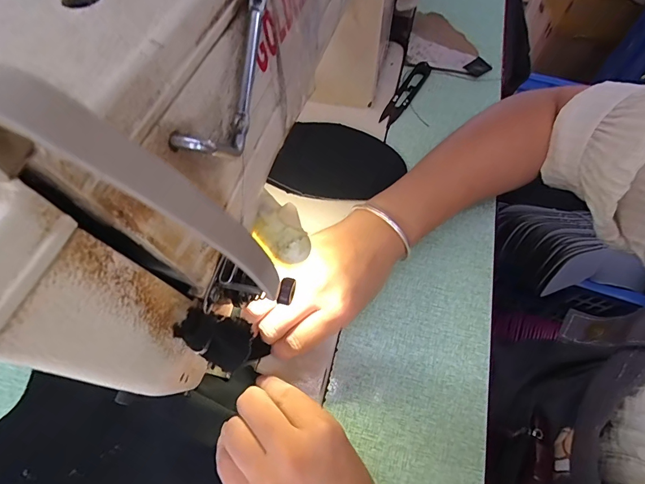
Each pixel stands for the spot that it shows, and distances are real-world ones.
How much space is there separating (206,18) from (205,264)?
3.28 inches

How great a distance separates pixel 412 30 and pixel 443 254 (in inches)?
11.88

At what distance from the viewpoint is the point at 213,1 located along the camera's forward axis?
0.120 m

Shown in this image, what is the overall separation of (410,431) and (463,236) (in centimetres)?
17.0

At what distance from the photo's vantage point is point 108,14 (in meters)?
0.107

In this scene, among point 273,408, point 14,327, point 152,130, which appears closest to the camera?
point 14,327

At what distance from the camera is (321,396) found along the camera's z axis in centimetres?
26.9

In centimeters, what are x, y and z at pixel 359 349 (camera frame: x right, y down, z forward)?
(2.9, 8.4, 28.4)

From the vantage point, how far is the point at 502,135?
300 mm

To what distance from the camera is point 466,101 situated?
0.401 meters

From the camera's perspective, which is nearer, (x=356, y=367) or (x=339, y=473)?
(x=339, y=473)

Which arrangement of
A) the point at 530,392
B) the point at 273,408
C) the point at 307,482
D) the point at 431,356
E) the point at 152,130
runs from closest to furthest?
the point at 152,130 < the point at 307,482 < the point at 273,408 < the point at 431,356 < the point at 530,392

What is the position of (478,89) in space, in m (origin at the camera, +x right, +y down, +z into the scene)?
(0.175, -0.171, 0.410)

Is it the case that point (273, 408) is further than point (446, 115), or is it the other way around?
point (446, 115)

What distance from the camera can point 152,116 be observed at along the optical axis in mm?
106

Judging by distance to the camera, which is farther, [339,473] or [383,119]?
[383,119]

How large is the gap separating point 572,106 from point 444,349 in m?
0.211

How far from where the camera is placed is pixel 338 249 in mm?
251

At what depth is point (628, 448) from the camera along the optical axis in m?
0.225

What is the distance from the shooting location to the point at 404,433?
10.10 inches

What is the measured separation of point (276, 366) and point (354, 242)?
0.371 feet

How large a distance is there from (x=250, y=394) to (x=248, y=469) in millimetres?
38

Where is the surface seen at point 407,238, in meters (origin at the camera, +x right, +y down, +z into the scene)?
(0.063, -0.002, 0.272)
